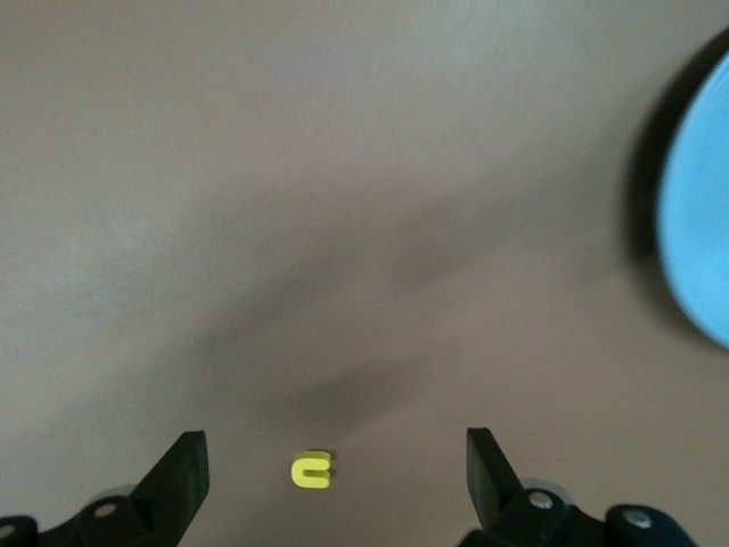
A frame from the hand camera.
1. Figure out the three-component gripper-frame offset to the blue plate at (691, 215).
18.5 cm right, 8.3 cm up, 7.8 cm forward
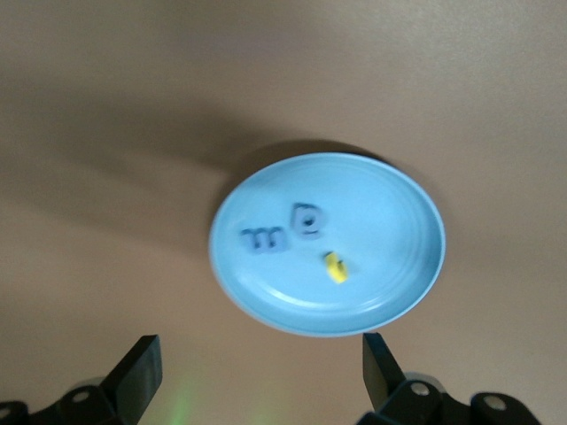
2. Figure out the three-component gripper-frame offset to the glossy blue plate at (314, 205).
3.6 cm right, 5.2 cm up, 13.2 cm forward
